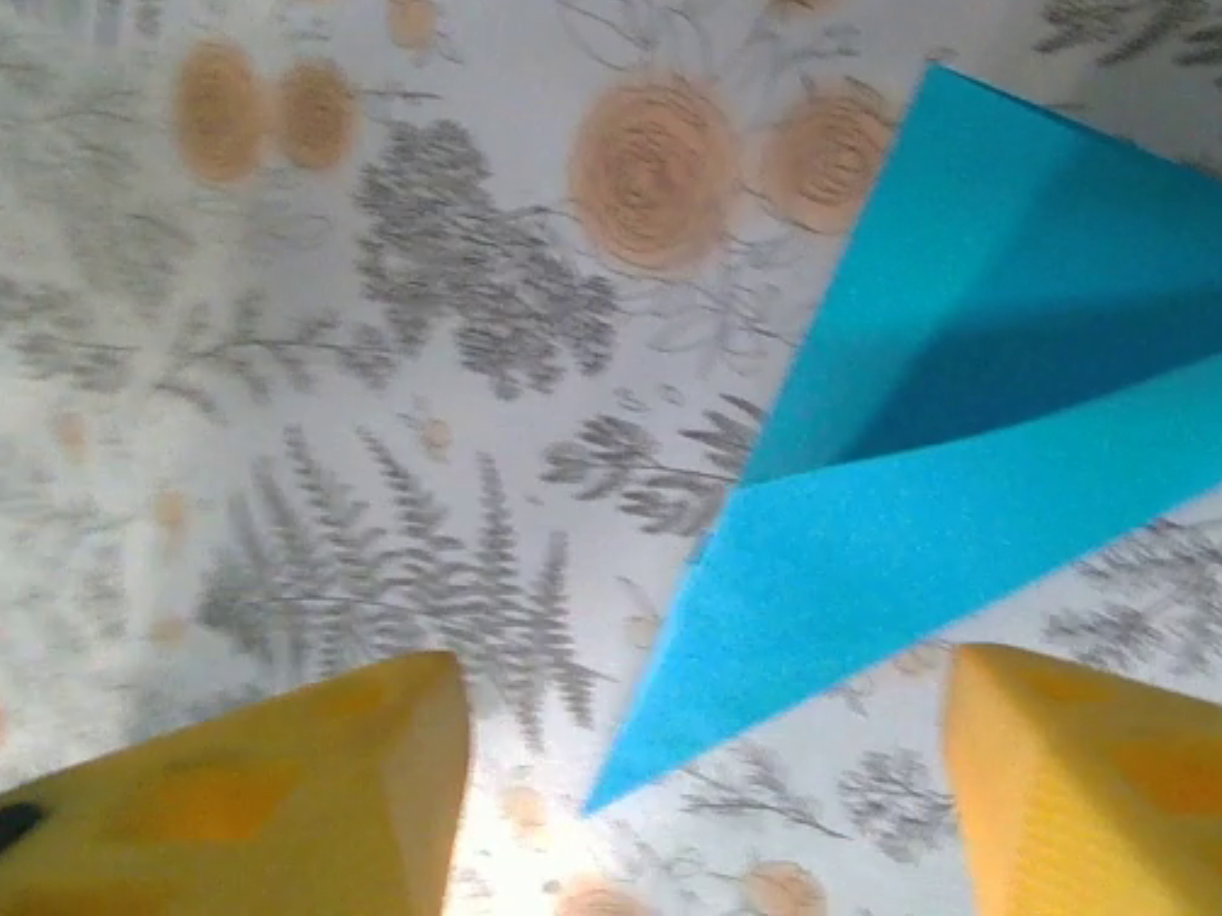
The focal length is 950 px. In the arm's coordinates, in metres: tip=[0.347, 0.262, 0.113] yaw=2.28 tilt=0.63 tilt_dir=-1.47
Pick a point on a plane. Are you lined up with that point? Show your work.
Plane: pixel (1055, 406)
Spot straight below the gripper: (930, 508)
Error right in the image ~ 0.019 m
Error up in the image ~ 0.018 m
Image right, in the arm's axes = (cos(yaw), sin(yaw)) = (cos(2.28), sin(2.28)) = (-0.651, 0.759)
Image up, in the arm's axes = (-sin(yaw), cos(yaw)) = (-0.759, -0.651)
Move = error right * image right + error up * image up = 0.019 * (-0.651, 0.759) + 0.018 * (-0.759, -0.651) = (-0.026, 0.003) m
New position = tip + move = (0.347, 0.262) + (-0.026, 0.003) = (0.321, 0.265) m
Distance to move = sqrt((-0.026)**2 + 0.003**2) = 0.026 m
Lined up (within 0.02 m)? 0.026 >= 0.02, so no
